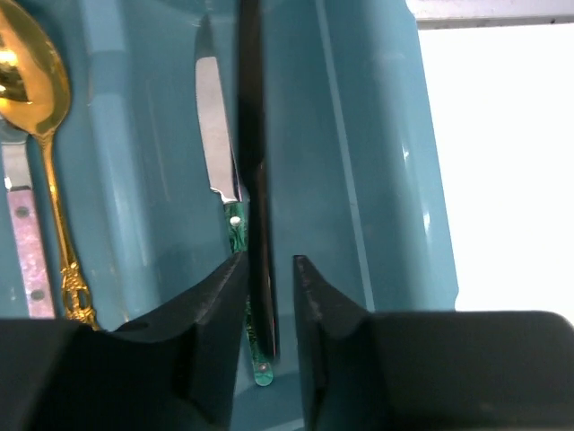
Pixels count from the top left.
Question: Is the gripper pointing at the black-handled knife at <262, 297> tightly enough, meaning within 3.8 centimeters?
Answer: Nope.

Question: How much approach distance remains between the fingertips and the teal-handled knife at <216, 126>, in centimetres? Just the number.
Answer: 9.8

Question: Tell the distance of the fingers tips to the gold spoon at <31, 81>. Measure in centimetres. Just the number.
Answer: 14.9

